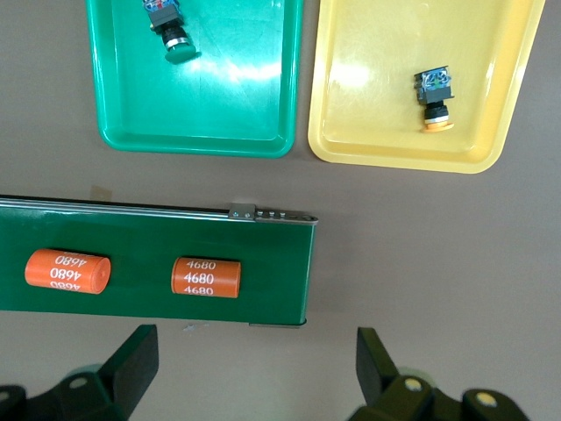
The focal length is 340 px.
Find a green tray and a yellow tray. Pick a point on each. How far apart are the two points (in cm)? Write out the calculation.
Green tray: at (223, 103), depth: about 45.1 cm
Yellow tray: at (374, 43), depth: about 43.3 cm
Gap in the image plane: about 21.0 cm
Depth gap = 45.1 - 43.3 = 1.8 cm
Total distance = sqrt(gap in the image plane^2 + depth gap^2) = sqrt(21.0^2 + 1.8^2) = 21.1 cm
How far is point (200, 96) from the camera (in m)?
0.448
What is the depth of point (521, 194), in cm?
50.2
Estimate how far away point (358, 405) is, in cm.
61.9
